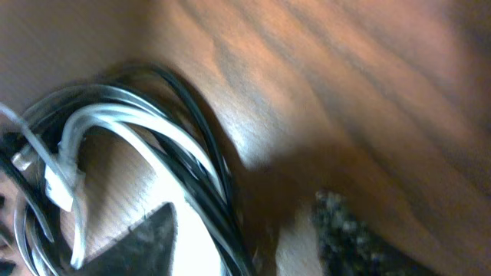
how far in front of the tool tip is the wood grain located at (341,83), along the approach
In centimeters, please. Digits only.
1.9
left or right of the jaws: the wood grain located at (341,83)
right
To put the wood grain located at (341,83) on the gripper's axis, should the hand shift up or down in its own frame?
up
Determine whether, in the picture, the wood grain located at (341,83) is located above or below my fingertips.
above
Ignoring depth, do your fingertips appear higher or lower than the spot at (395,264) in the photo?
higher
